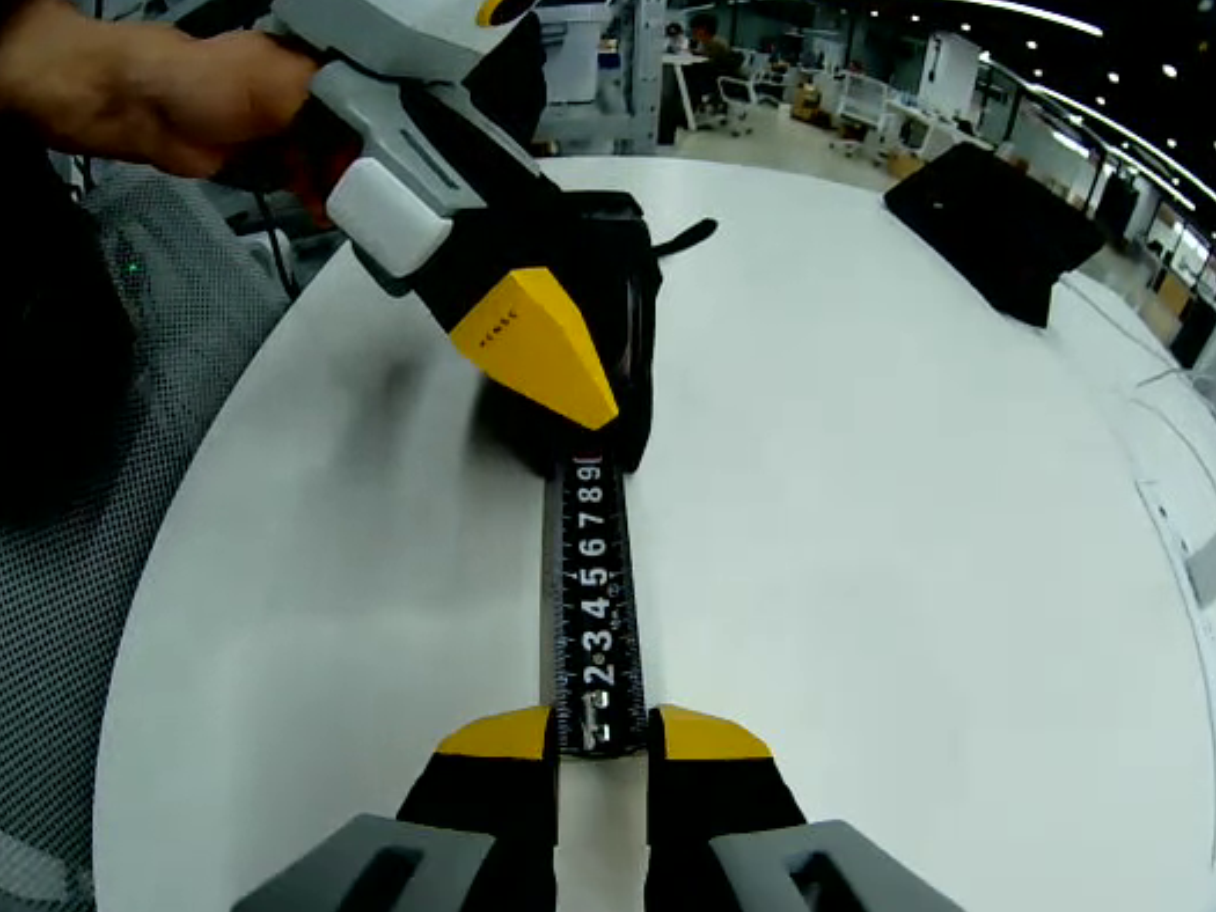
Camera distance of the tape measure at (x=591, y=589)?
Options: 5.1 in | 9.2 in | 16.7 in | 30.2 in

5.1 in

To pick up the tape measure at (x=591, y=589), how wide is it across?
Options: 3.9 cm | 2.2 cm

2.2 cm

